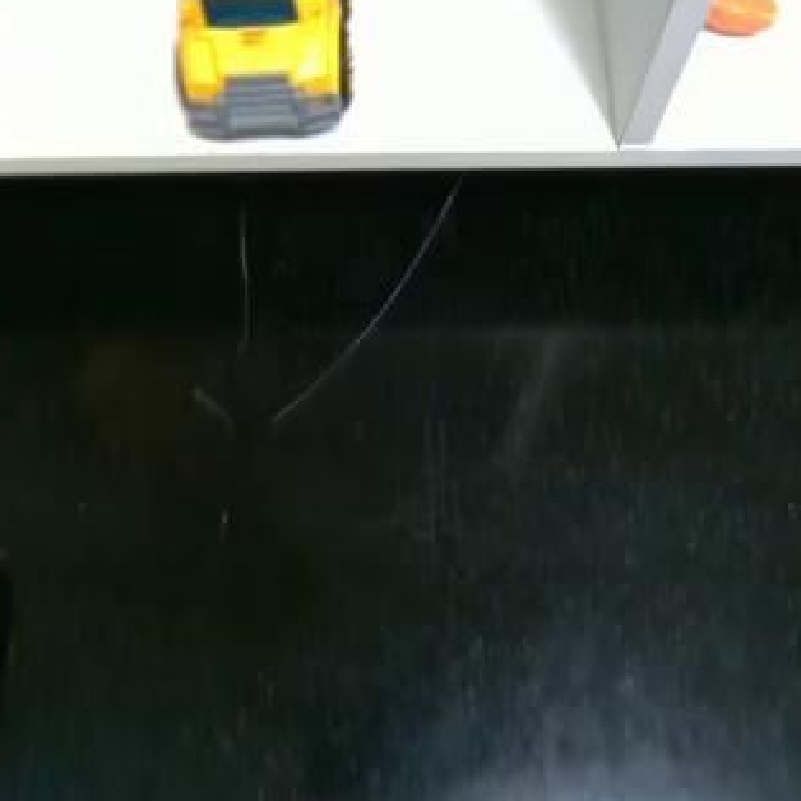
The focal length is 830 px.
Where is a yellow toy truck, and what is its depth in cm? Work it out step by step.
Position in the image: (264, 52)
Edges: (182, 15), (348, 15)
Span in pixels = 348 - 182 = 166 px
Physical span ~ 5.8 cm
Distance = focal length * physical span / span in pixels = 830 * 5.8 / 166 = 29.0 cm
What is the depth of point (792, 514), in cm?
34.3
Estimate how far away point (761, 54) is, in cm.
32.3
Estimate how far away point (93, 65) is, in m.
0.336
